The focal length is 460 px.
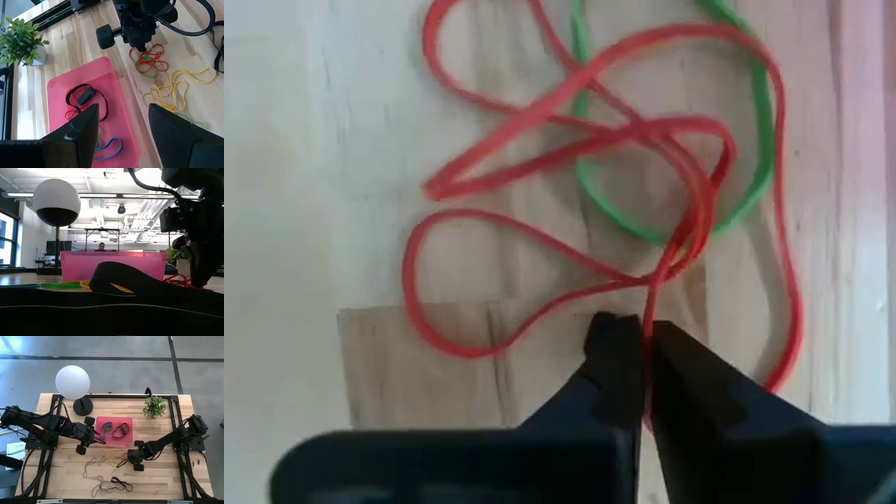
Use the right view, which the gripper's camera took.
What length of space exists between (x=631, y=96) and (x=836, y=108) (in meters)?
0.047

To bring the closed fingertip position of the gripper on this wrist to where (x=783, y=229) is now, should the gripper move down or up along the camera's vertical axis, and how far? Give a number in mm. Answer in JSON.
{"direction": "up", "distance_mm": 24}

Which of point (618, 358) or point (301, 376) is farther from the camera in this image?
point (301, 376)

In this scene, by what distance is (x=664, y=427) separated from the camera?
0.271ft

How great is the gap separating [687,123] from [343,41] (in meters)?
0.079

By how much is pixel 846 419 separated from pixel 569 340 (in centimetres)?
7.0

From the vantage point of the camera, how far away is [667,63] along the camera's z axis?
10.0cm

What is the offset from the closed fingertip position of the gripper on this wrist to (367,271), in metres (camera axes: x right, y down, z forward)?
(-0.066, -0.014, 0.002)

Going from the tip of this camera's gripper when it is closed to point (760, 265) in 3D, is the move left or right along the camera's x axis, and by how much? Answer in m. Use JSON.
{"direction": "right", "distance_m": 0.025}

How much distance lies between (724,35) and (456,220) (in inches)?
2.89

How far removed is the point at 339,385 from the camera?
0.370 ft

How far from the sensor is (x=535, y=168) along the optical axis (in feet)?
0.343

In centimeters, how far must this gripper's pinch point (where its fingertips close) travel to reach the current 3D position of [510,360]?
3.4

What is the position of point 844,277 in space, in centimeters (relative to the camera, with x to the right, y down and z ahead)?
(6.7, 0.6, 10.0)

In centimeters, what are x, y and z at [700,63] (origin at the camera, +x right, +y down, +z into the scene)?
(3.2, -4.2, 9.9)

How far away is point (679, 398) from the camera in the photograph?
0.072 metres

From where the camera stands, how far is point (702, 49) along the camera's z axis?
9.9 centimetres

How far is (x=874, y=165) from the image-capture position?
98 millimetres

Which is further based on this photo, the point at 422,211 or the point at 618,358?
the point at 422,211

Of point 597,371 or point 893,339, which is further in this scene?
point 893,339

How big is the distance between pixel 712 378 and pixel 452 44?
89mm

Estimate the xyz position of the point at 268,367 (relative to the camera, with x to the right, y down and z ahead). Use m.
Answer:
(-0.069, 0.027, 0.114)

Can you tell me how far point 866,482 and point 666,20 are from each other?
96 millimetres

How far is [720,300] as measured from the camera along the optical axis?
103 millimetres

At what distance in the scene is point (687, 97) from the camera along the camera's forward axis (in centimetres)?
10.0
